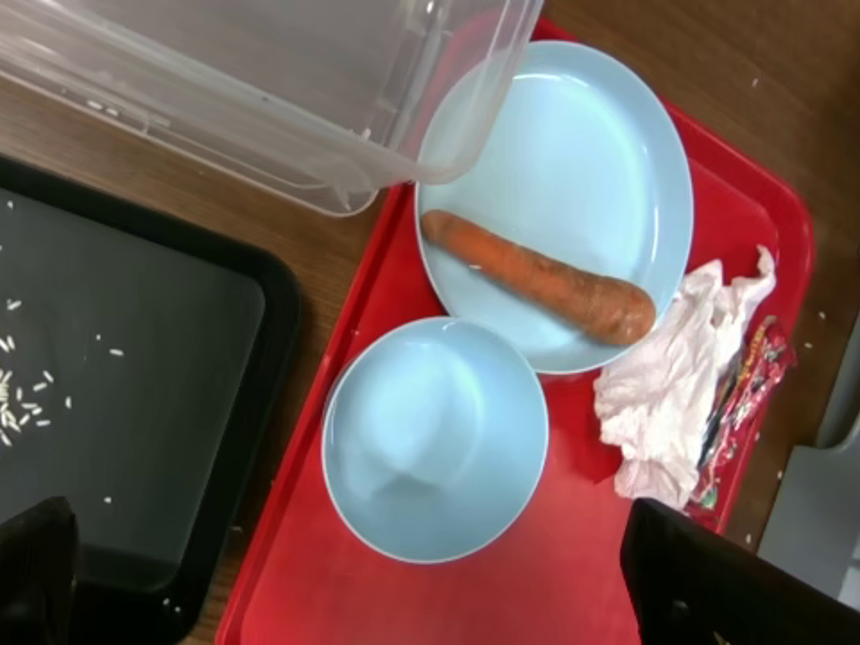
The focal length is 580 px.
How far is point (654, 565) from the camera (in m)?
0.086
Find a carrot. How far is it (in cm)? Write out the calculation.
Location: (599, 303)
Endpoints: (428, 239), (650, 326)
Apparent size = sqrt((650 - 428)^2 + (326 - 239)^2) = 238 px
Actual size: about 13.3 cm
Distance = focal length * actual size / apparent size = 580 * 13.3 / 238 = 32.4 cm
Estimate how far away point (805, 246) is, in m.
0.394
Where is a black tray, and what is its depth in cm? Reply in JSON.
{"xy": [122, 275], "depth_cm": 27.5}
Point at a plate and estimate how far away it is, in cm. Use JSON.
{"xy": [576, 187], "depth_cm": 34.6}
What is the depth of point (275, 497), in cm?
29.7
